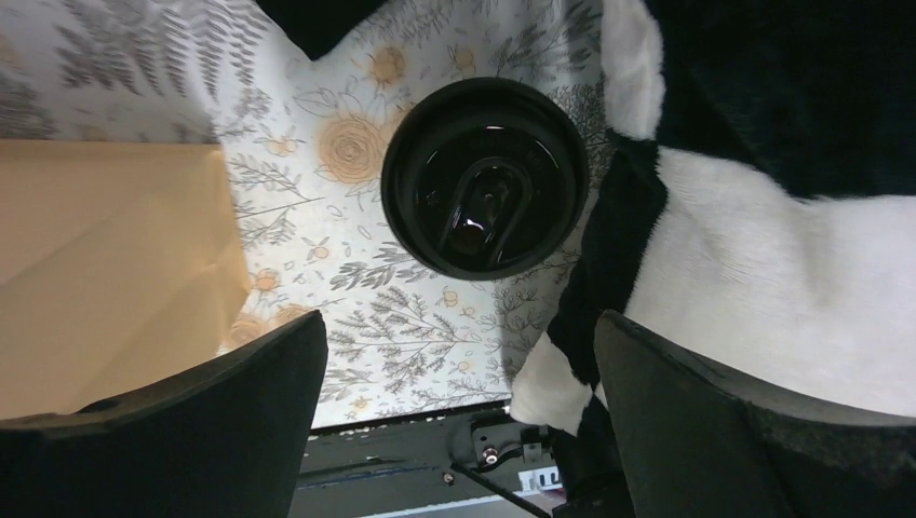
Robot self-check: advance 2 centimeters in gripper direction; still short of the tan paper bag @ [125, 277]?
(a) Yes (b) No
Answer: a
The tan paper bag sideways from the fingers: how far?
(a) right 14.0 centimeters (b) left 14.0 centimeters
Answer: b
